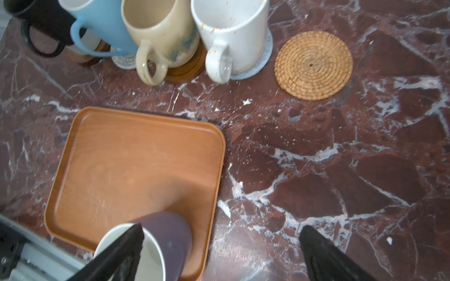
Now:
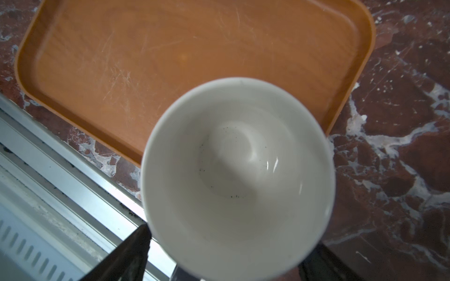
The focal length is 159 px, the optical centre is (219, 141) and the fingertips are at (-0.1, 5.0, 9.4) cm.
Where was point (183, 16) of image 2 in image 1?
[127, 158]
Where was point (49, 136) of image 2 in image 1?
[65, 254]
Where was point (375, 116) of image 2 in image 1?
[247, 180]
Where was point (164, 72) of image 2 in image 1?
[122, 193]
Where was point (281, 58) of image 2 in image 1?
[183, 164]
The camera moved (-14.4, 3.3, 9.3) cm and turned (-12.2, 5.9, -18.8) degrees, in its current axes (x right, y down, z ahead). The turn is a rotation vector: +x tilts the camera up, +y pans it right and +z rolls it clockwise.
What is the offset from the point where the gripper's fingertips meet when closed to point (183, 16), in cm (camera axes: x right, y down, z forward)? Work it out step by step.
Same point in image 1: (127, 158)
Lens distortion: small
Corrected for the turn = (127, 158) rotated by (12.2, -5.9, 18.8) degrees = (107, 88)
Shift in x = 107 − 183 = -76 px
Pixels from centre = 107 − 219 = -112 px
Depth = (focal length × move right − pixels from centre × move ahead) / shift = (159 × (-14.4) − (-112) × 9.3) / (-76) = (-2289.6 − (-1041.6)) / (-76) = -1248 / (-76) = 16.4 cm
Right of the camera ≈ -3.7 cm
Down from the camera ≈ -12.1 cm
Offset = (right, down, depth) − fingertips = (-3.7, -12.1, 16.4) − (-0.1, 5.0, 9.4) = (-3.6, -17.1, 7.0) cm
Would the fingertips close on that exact spot? no
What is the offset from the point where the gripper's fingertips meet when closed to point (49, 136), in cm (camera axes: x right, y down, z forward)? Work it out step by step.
Same point in image 1: (65, 254)
Lens distortion: small, but non-square pixels can throw off triangulation
Depth ≈ 17.6 cm
Right of the camera = (x − centre x) × depth / focal length = (49 − 219) × 17.6 / 159 = -18.8 cm
Down from the camera = (y − centre y) × depth / focal length = (136 − 141) × 17.6 / 159 = -0.6 cm
Offset = (right, down, depth) − fingertips = (-18.8, -0.6, 17.6) − (-0.1, 5.0, 9.4) = (-18.7, -5.6, 8.2) cm
Would the fingertips close on that exact spot? no
